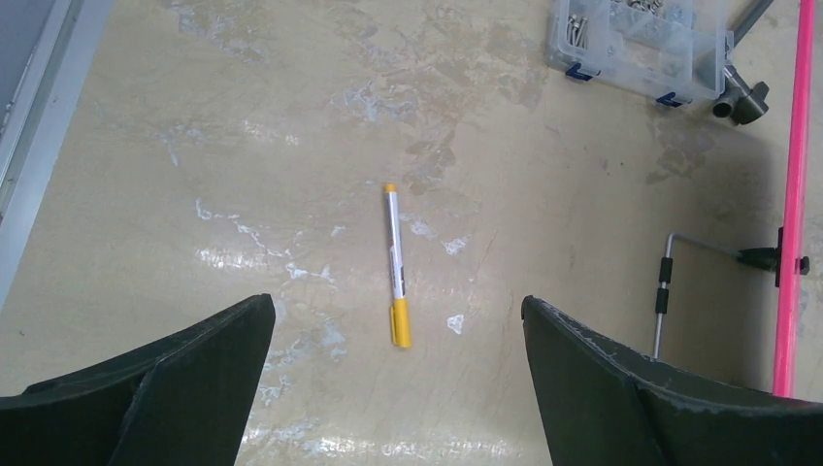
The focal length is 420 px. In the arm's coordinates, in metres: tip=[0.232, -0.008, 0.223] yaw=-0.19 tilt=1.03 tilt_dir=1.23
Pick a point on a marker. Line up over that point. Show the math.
Marker: pixel (401, 335)
Spot straight below the gripper: (343, 306)
Error right in the image ≈ 0.048 m
Error up in the image ≈ -0.023 m
Image right, in the arm's axes = (cos(yaw), sin(yaw)) = (cos(-0.19), sin(-0.19)) = (0.982, -0.189)
Image up, in the arm's axes = (-sin(yaw), cos(yaw)) = (0.189, 0.982)
Move = error right · image right + error up · image up = 0.048 · (0.982, -0.189) + (-0.023) · (0.189, 0.982) = (0.043, -0.032) m
Target = tip + move = (0.232, -0.008) + (0.043, -0.032) = (0.275, -0.040) m
Distance to move = √(0.043² + (-0.032)²) = 0.054 m
Lined up to begin with (within 0.02 m)? 0.054 ≥ 0.02, so no
